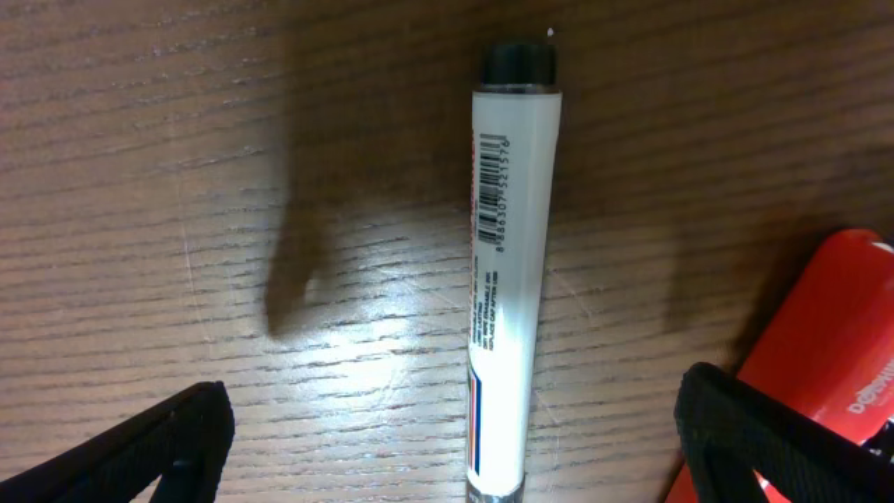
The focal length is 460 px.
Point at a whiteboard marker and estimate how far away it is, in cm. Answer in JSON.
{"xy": [517, 98], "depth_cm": 7.7}
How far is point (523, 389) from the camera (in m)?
0.10
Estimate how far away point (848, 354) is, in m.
0.08
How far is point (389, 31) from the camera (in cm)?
8.7
